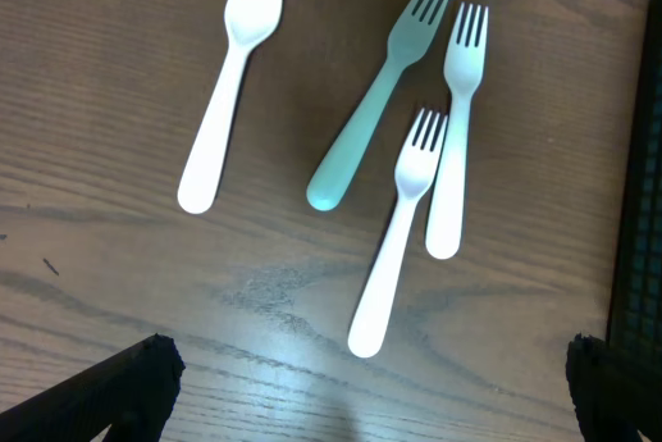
What is the lateral distance, with direction, from the gripper tips to the fork at 419,158 in centimetres?

3.2 cm right

How far does the hand have to reach forward to get level with the white spoon at 254,8 in centimetres?

21.6 cm

What's the approach distance from the fingertips to the fork at 419,158 in centimetres?

18.4 cm

In the wrist camera's image, what's the vertical gap between the white spoon at 254,8 and the gripper's pointing direction in centimetres?

7.3 cm up

If you want to line up with the white spoon at 254,8, is it a left or a right move?

Left

